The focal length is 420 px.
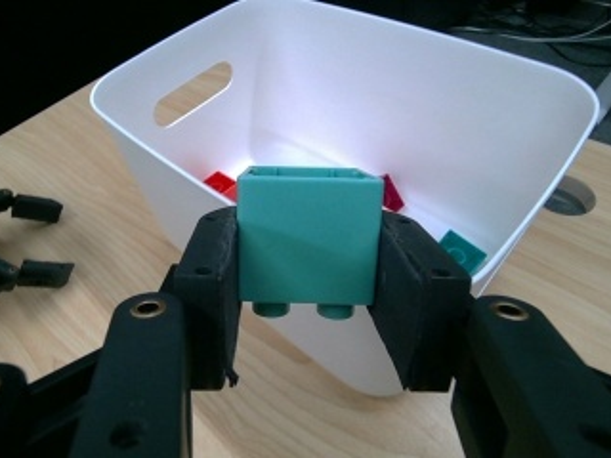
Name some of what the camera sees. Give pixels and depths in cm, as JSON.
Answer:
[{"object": "white bin", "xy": [480, 105], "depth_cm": 27.9}, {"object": "teal brick", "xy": [306, 233], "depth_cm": 9.9}]

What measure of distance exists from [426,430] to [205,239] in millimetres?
232

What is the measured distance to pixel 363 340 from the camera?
201 millimetres

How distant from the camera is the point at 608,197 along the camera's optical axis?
373 mm

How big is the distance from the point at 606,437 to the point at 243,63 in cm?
35.5

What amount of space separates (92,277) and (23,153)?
224mm

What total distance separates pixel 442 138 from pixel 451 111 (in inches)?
0.89

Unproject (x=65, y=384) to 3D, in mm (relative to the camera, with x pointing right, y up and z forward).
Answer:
(-38, -25, 63)

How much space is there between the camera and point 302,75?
14.17 inches

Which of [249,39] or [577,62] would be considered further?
[577,62]

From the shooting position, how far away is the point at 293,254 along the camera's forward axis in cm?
10.0

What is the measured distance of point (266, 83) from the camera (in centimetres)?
37.5

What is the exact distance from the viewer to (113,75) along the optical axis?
0.27 meters

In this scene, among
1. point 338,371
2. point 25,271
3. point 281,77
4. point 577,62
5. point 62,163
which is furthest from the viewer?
point 577,62

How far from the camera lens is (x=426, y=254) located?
0.284 feet

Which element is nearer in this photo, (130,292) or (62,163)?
(130,292)

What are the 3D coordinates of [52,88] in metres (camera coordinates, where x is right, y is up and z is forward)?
(-0.471, 0.262, 0.729)

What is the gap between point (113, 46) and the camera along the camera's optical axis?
0.79 m
